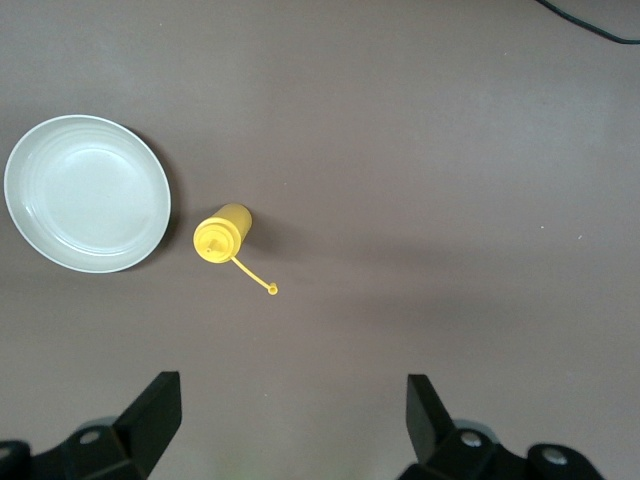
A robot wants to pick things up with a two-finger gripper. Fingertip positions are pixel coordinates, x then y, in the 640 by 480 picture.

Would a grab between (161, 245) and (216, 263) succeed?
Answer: No

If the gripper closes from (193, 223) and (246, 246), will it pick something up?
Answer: Yes

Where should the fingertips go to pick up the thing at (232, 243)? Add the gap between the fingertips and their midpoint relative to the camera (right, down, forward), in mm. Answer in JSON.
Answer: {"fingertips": [[206, 274], [245, 205]], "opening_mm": 85, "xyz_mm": [-101, -2, 402]}

